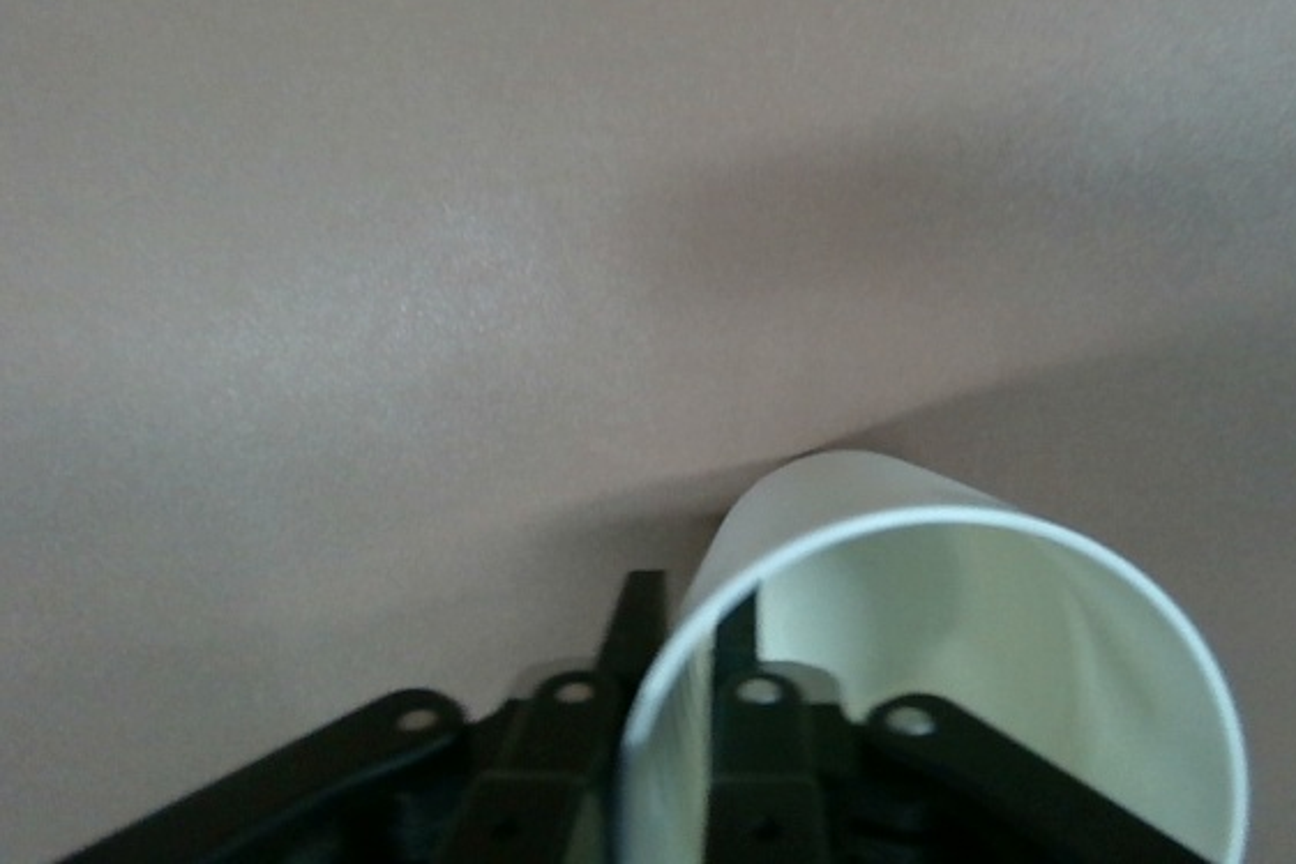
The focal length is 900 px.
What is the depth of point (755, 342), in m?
0.187
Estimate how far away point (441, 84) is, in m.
0.183
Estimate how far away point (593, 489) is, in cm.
18.9
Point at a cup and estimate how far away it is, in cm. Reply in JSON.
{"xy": [900, 581], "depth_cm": 18.9}
